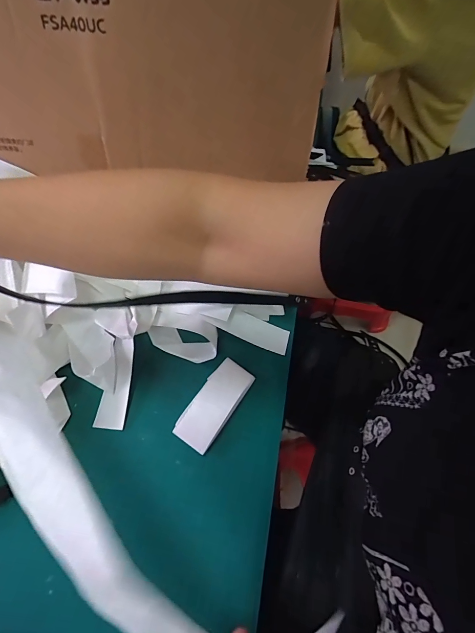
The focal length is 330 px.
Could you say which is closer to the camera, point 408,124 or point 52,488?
point 52,488

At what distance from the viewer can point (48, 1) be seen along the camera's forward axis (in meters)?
0.353

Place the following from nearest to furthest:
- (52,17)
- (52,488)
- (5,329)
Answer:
(52,488) < (5,329) < (52,17)

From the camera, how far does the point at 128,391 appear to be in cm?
42.4

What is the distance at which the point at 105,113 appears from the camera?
1.322 feet

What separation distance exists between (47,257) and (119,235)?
62 millimetres

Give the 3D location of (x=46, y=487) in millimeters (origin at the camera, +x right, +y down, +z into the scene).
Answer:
(-132, 118, 226)

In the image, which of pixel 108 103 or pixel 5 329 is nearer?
pixel 5 329

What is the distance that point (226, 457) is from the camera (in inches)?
16.02

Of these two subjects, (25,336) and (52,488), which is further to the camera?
(25,336)

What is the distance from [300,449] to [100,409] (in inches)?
21.69

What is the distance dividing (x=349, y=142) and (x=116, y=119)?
26.04 inches

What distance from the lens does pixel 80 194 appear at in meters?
0.217

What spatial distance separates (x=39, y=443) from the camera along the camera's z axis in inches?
9.44

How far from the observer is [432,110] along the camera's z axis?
27.05 inches

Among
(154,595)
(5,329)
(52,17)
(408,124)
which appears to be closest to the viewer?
(154,595)

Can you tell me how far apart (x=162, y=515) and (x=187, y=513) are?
27 millimetres

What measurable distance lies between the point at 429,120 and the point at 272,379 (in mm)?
681

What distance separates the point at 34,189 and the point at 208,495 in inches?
13.89

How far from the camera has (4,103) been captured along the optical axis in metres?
0.421

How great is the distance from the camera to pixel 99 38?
366 millimetres

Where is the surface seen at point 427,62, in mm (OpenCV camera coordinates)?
(334, -447, 575)

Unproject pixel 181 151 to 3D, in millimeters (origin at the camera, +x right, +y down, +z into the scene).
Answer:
(-75, -221, 440)
